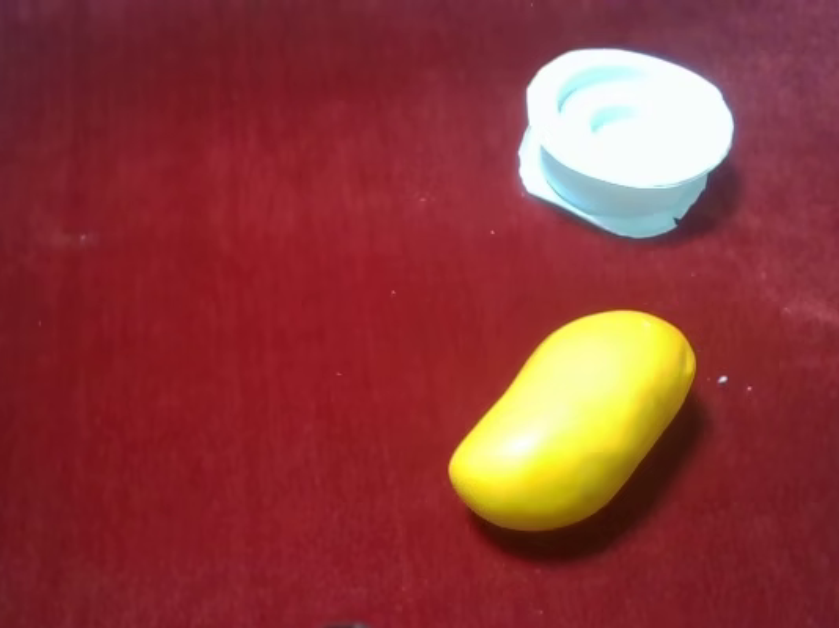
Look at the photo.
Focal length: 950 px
- real length of the mango at column 599, row 391? Answer in a sentence.
- It measures roughly 9.7 centimeters.
- What width must the gripper clear to close on the mango at column 599, row 391? Tell me briefly.
- Looks like 5.2 centimeters.
- Can you tell me whether the red cloth at column 239, row 259 or the mango at column 599, row 391 is closer to the camera? Answer in a sentence.
- The closer one is the mango.
